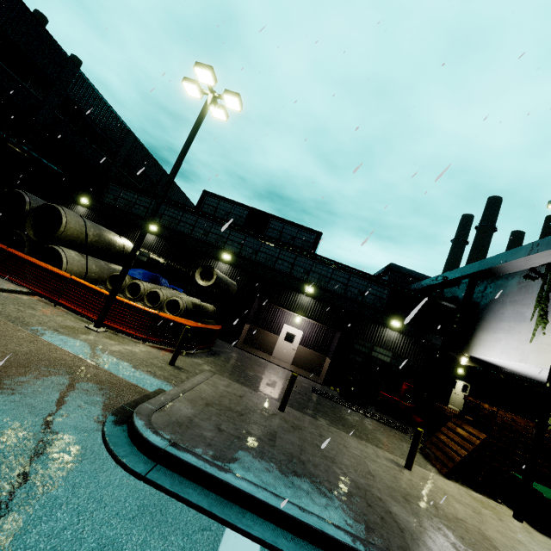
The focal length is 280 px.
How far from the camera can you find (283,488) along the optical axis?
4.73m

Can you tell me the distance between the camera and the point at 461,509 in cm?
690

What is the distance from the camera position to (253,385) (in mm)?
10812

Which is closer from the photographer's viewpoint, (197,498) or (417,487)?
(197,498)

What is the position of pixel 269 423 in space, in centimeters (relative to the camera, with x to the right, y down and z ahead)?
(-17, 391, 730)

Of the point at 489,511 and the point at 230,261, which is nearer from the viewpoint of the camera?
the point at 489,511

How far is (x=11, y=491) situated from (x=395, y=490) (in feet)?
23.5

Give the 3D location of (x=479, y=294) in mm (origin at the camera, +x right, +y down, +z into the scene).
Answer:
(12991, 1236, 17578)

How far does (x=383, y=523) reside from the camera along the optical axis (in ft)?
16.2

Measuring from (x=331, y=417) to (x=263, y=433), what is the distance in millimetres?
5322

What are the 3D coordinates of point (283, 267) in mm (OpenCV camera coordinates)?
(568, -568, 19125)

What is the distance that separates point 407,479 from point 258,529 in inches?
217

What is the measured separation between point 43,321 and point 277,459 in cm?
789

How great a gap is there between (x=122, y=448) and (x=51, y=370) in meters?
2.96

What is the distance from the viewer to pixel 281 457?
5.75m

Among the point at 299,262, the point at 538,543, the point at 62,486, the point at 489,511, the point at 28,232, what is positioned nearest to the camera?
the point at 62,486

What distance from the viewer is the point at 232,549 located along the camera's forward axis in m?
3.49

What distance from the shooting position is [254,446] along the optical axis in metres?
5.75

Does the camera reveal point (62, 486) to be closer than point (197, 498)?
Yes

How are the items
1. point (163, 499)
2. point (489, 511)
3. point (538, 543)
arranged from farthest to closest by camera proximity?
1. point (489, 511)
2. point (538, 543)
3. point (163, 499)

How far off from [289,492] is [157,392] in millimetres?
3931

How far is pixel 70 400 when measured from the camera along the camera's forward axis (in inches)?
204

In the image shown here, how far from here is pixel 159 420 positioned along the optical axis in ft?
17.2
